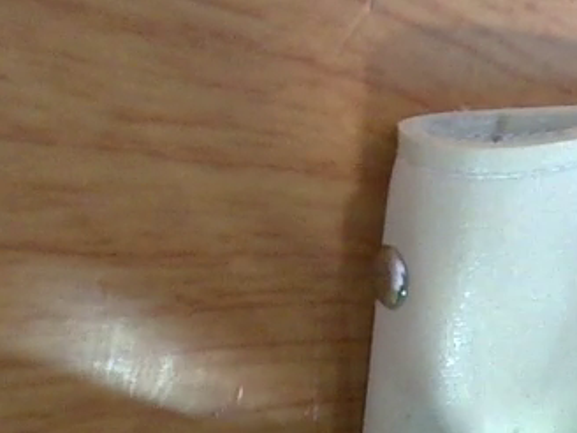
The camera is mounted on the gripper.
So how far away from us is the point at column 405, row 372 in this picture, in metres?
0.072 m
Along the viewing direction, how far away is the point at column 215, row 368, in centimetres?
6.6 cm
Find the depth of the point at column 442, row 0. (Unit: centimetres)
6.6 cm
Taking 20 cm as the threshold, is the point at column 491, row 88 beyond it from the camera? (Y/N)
N
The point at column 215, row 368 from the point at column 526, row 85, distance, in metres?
0.046 m
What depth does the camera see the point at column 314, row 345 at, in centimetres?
7.3 cm
